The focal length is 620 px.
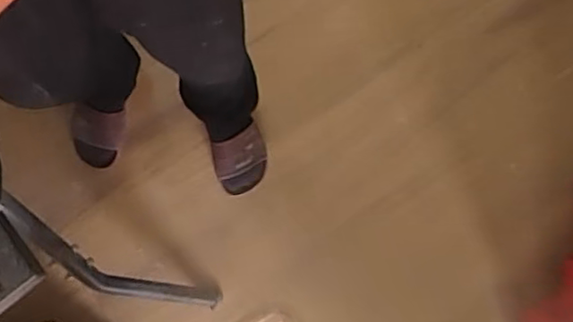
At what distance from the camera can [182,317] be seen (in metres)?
1.13

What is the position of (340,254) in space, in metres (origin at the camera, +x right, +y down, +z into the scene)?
(0.104, 0.180, 1.212)

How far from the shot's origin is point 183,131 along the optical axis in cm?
120.7

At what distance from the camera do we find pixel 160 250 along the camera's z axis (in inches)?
45.68

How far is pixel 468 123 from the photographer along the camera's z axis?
121.4 cm

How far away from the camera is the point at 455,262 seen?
1199mm

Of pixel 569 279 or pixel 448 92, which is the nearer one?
pixel 569 279

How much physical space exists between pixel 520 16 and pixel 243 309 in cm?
78.7

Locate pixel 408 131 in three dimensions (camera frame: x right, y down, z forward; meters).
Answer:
(0.240, -0.059, 1.233)

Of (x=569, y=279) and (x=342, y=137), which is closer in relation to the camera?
(x=569, y=279)

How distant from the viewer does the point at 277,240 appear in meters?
1.19

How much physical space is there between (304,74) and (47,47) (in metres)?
0.61

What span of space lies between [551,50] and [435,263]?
0.47m

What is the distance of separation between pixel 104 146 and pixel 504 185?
761 millimetres

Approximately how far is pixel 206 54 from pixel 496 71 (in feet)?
2.30

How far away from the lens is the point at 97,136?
1184mm

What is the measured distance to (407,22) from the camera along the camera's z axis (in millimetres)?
1273

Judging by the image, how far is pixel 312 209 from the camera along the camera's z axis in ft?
3.99

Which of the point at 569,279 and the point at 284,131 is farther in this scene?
the point at 284,131

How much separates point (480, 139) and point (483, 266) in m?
0.24

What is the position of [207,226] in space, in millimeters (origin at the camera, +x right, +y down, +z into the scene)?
(-148, 123, 1167)
